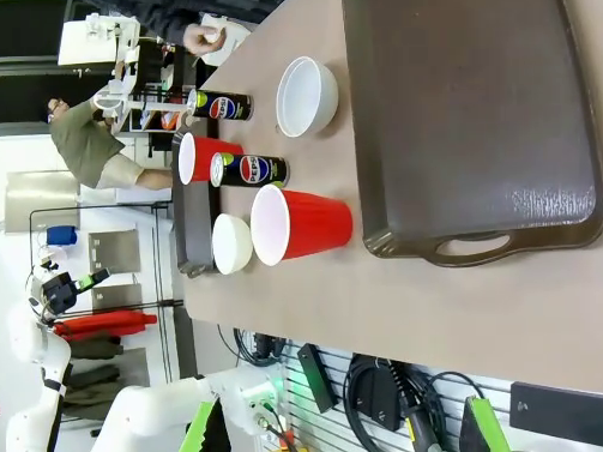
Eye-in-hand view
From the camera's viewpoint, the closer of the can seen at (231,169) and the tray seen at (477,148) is the tray.
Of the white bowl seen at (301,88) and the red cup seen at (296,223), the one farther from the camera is the white bowl.
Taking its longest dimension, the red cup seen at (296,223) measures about 13.3 centimetres.
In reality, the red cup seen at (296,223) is 7.6 centimetres wide.
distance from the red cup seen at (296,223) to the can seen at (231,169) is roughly 19.1 centimetres
